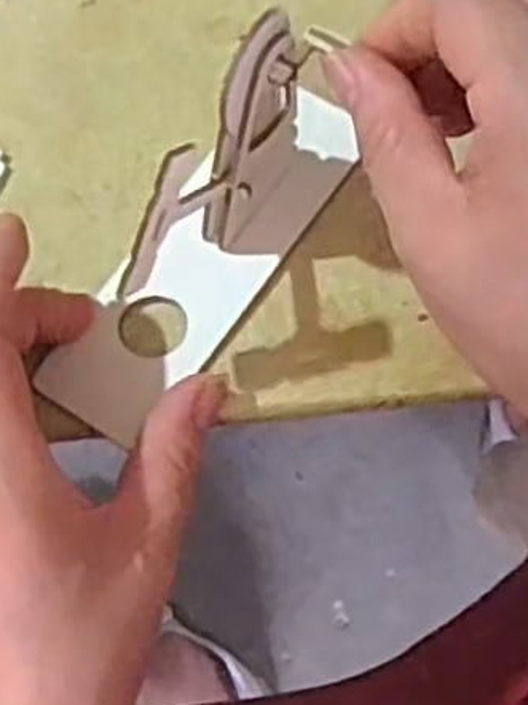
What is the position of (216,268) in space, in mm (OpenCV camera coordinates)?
(-16, -29, 381)

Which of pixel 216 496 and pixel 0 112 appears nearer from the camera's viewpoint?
pixel 0 112

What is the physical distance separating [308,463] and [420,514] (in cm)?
12.5

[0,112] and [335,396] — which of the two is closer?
[335,396]

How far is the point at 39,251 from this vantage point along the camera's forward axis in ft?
1.270

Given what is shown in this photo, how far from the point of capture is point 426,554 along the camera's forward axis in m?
1.087

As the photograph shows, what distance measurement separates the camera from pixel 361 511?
1.103 m

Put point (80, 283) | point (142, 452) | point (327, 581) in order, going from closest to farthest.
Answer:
point (142, 452) < point (80, 283) < point (327, 581)

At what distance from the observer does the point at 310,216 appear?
38.9cm

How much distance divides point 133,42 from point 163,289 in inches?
4.21

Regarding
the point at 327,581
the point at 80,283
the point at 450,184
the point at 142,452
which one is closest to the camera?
the point at 450,184

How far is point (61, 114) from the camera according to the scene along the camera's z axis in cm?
41.1

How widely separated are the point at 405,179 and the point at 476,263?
3.4cm

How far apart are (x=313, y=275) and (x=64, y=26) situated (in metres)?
0.141

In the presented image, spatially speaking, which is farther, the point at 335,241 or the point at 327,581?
the point at 327,581

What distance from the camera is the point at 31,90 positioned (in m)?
0.416

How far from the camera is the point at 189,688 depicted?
0.913 metres

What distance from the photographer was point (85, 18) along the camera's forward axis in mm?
428

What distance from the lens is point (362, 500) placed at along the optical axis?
43.56 inches

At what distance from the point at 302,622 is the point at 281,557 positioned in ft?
0.223

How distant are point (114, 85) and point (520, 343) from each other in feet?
0.658

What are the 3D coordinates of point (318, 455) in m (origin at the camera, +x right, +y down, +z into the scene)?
(0.056, 0.106, 1.116)

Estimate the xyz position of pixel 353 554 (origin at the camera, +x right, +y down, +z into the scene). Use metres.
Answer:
(0.090, 0.204, 1.091)
